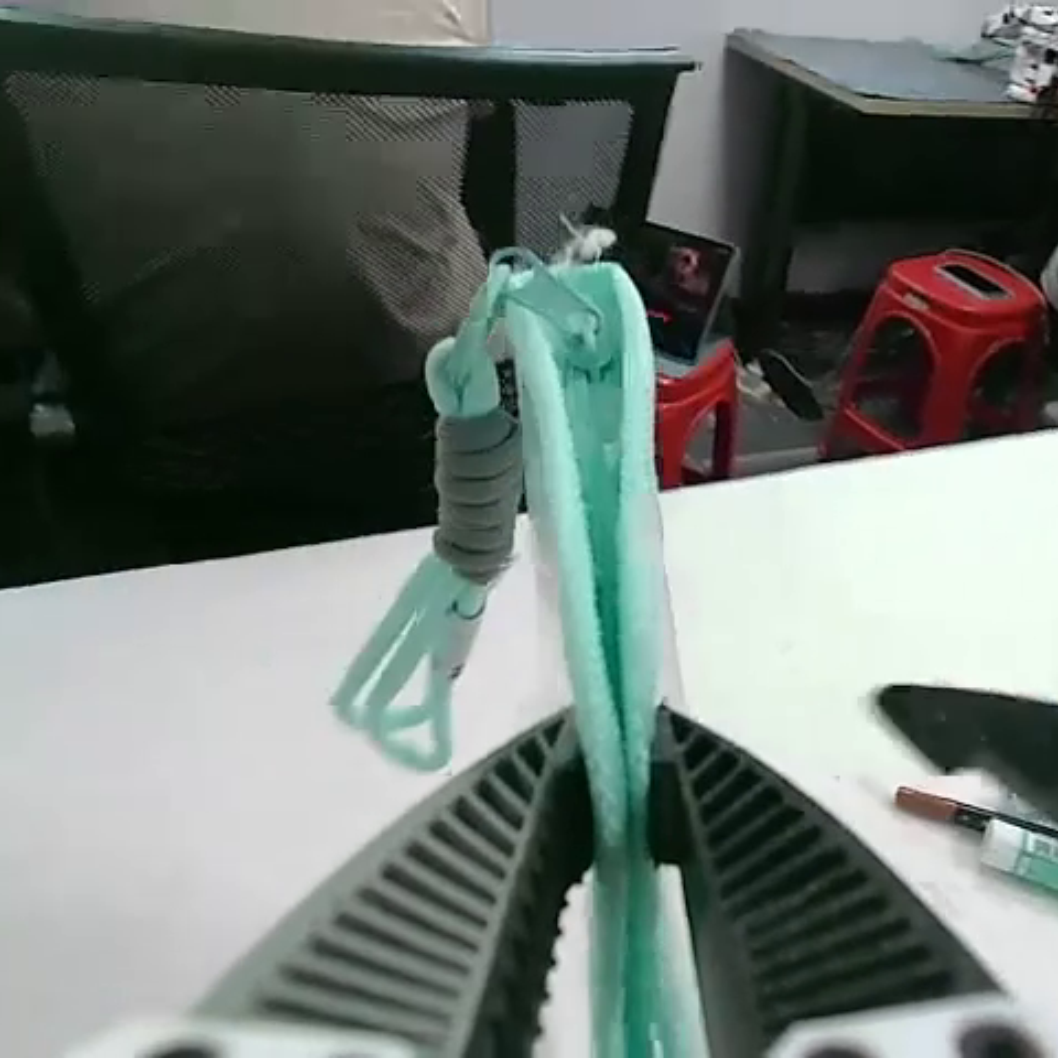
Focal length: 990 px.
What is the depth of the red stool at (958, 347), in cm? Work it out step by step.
Physical size ≈ 37.3 cm
Endpoints: (850, 357), (1043, 340)
Size in pixels = √((1043 − 850)² + (357 − 340)²) = 194 px
Distance = focal length × physical size ÷ size in pixels = 990 × 37.3 ÷ 194 = 190.3 cm
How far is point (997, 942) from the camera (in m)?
0.401
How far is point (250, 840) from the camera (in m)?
0.398
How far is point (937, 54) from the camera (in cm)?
235.6
